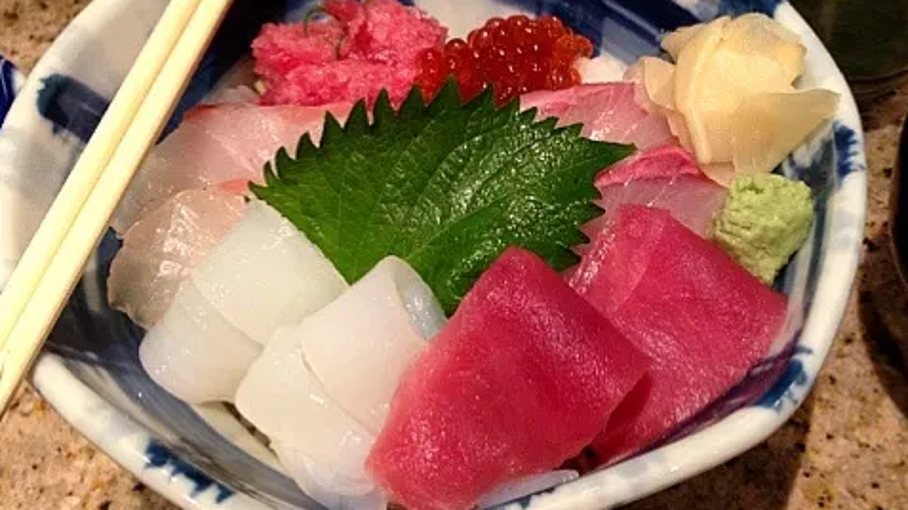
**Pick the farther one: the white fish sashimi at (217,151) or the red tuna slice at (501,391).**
The white fish sashimi

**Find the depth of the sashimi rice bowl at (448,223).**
34.9 cm

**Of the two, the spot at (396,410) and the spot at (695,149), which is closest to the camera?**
The spot at (396,410)

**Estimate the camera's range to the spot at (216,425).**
33.3 cm

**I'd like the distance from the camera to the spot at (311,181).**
34.9 cm

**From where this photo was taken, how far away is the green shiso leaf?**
35.4 cm

